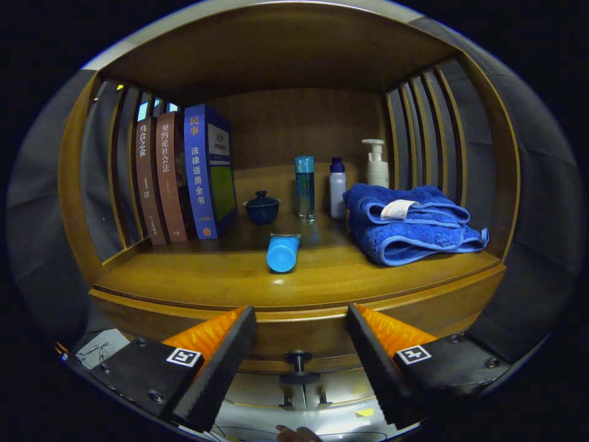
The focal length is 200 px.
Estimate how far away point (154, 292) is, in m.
0.157
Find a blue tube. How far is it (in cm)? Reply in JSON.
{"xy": [283, 251], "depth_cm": 20.1}
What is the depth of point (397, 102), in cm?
36.0
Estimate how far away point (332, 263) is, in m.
0.217
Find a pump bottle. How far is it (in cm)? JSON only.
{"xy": [376, 162], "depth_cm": 36.8}
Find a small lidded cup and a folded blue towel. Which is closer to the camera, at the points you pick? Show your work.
Small lidded cup: at (262, 207), depth ~ 36.0 cm
Folded blue towel: at (411, 224), depth ~ 19.8 cm
Compare the depths: 19.8 < 36.0
Closer to the camera: folded blue towel
